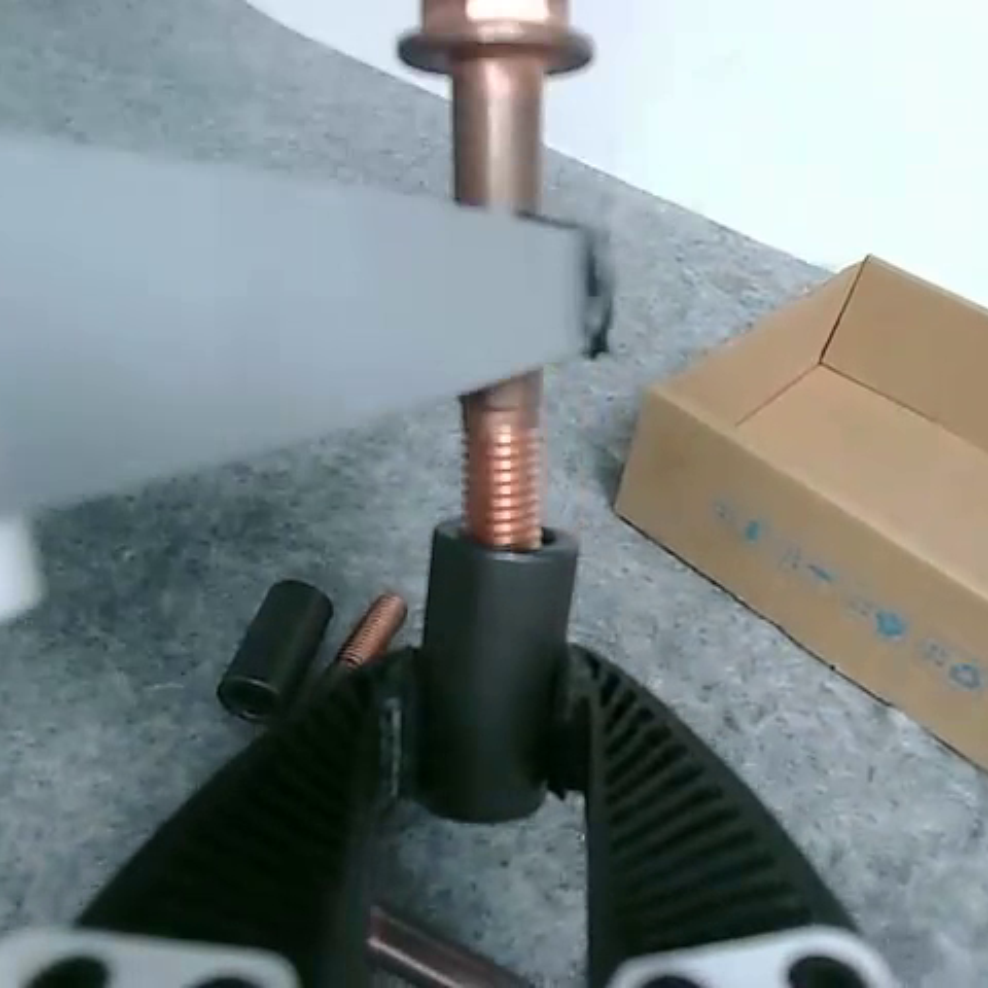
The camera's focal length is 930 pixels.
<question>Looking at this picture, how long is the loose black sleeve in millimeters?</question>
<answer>37 millimetres</answer>
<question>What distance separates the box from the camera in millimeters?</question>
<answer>240 millimetres</answer>
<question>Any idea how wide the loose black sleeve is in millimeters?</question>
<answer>18 millimetres</answer>
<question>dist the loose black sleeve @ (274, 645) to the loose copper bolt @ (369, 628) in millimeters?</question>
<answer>27 millimetres</answer>
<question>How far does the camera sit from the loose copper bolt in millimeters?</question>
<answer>246 millimetres</answer>
